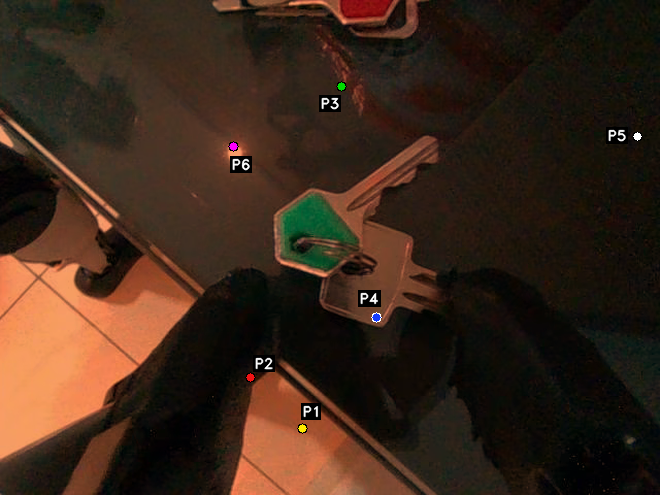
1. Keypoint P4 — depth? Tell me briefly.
It's roughly 10.5 centimeters from the lens.
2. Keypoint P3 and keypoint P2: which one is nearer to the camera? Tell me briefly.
Keypoint P2, by the look of it.
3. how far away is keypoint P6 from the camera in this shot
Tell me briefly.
Keypoint P6 sits about 12.1 centimeters away.
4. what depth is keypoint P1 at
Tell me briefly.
Estimated at 69.3 centimeters.
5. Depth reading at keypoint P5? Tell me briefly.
Somewhere near 10.8 centimeters.
